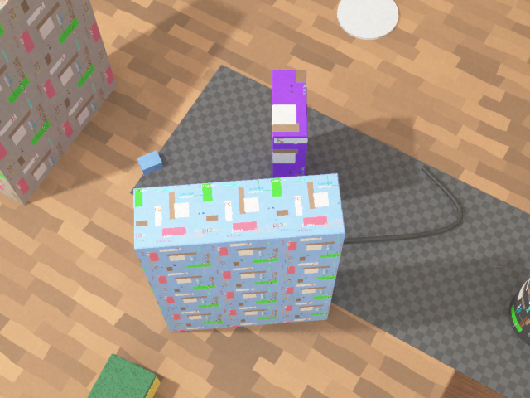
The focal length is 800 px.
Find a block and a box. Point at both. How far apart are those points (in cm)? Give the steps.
Block: pixel (150, 162), depth ~ 101.9 cm
Box: pixel (289, 123), depth ~ 84.8 cm
Difference in the image plane ~ 17.4 cm
Depth difference = 101.9 - 84.8 = 17.1 cm
Total distance = sqrt(difference in the image plane**2 + depth difference**2) = sqrt(17.4**2 + 17.1**2) = 24.4 cm
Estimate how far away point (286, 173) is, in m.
0.920
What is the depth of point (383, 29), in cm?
111.6
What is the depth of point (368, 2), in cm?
113.5
